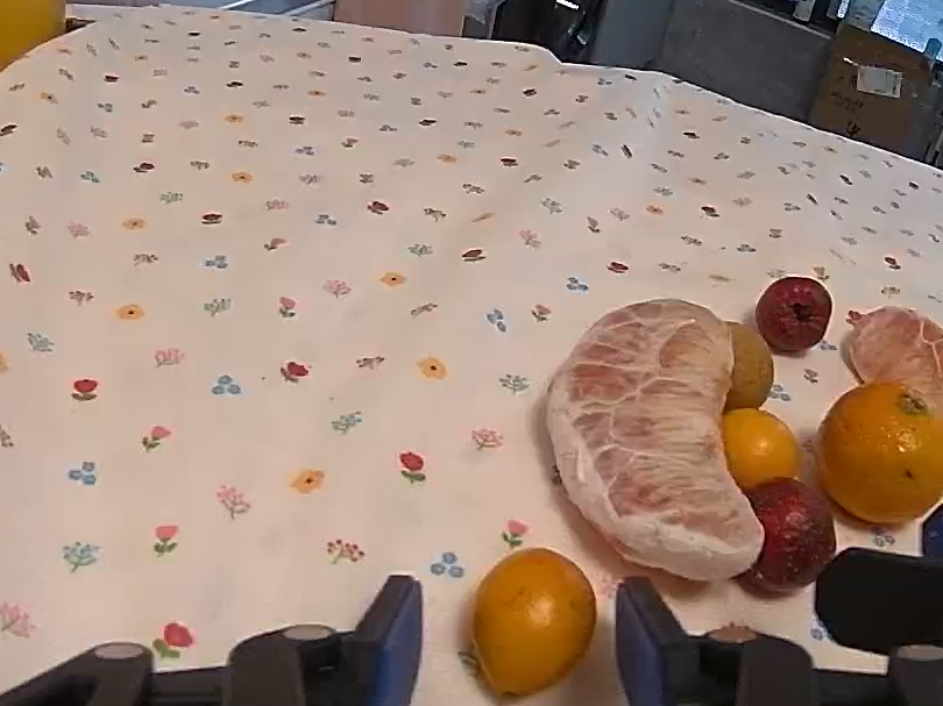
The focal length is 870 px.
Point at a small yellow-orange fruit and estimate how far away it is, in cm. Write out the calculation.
Pixel: (533, 619)
Endpoints: (478, 674), (581, 571)
Apparent size = sqrt((581 - 478)**2 + (674 - 571)**2) = 146 px
Actual size ~ 2.7 cm
Depth = focal length * actual size / apparent size = 870 * 2.7 / 146 = 16.1 cm
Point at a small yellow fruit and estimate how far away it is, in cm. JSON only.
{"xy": [757, 446], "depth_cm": 20.4}
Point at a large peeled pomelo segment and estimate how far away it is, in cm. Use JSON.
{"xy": [650, 442], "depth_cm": 19.7}
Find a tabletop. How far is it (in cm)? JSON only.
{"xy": [184, 268], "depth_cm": 23.9}
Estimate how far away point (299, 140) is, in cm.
31.7
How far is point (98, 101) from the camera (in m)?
0.306
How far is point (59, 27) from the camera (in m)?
0.347
